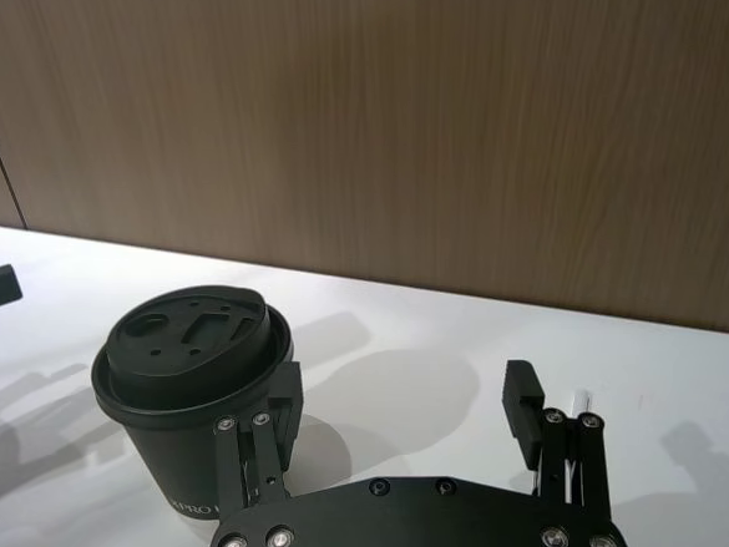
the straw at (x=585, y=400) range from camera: 317 mm
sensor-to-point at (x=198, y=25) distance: 408 mm
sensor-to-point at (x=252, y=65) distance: 408 mm
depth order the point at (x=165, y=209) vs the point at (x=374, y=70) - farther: the point at (x=165, y=209)
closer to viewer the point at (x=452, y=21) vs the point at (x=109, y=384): the point at (x=109, y=384)
